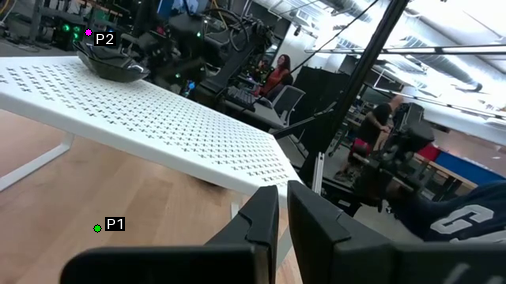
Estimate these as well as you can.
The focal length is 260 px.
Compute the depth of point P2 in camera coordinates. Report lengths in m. approx. 3.22 m
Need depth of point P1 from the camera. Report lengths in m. approx. 0.29 m
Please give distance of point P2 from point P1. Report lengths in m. approx. 3.84 m
